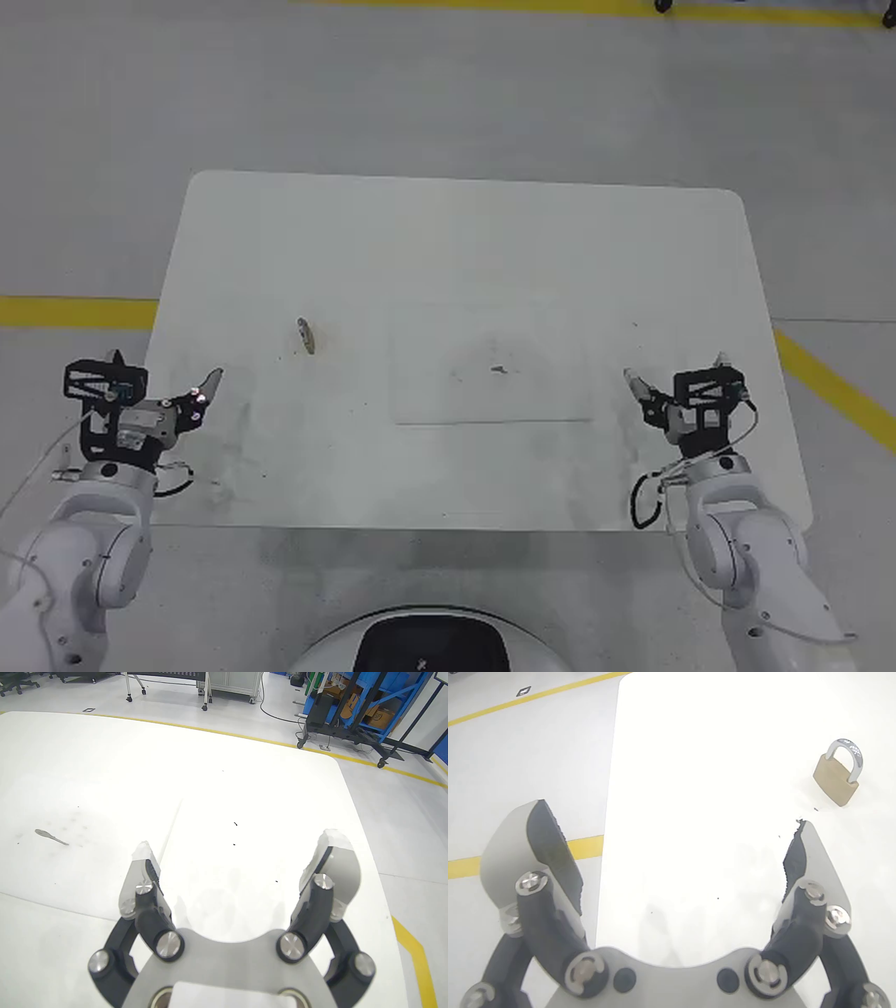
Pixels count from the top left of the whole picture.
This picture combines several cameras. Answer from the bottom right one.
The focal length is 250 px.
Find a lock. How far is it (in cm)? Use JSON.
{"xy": [838, 778], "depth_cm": 23.0}
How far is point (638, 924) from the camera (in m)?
0.228
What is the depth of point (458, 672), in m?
2.916
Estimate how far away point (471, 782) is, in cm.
158.2
